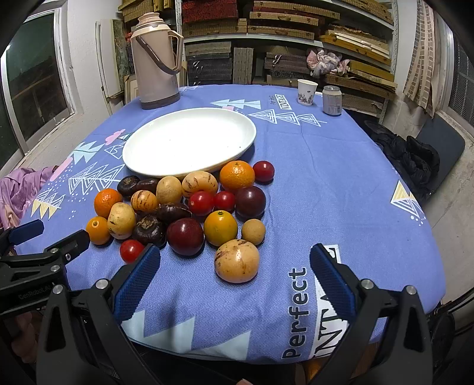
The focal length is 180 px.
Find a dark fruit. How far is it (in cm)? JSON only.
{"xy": [185, 234], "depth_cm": 17.4}
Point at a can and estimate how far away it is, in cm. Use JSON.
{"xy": [331, 92], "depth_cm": 43.3}
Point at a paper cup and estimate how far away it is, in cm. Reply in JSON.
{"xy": [307, 87], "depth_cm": 49.2}
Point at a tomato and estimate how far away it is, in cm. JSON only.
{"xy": [130, 249], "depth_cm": 16.4}
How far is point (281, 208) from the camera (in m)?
0.235
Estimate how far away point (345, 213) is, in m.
0.223
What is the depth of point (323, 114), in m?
0.490
